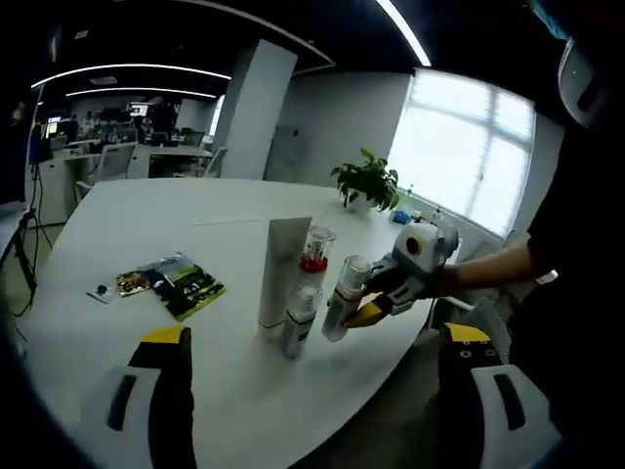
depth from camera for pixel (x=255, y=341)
0.9 ft

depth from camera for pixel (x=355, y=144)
8.9 ft

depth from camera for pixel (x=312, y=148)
10.5 ft

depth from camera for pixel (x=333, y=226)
2.7 ft

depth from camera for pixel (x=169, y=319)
0.8 ft

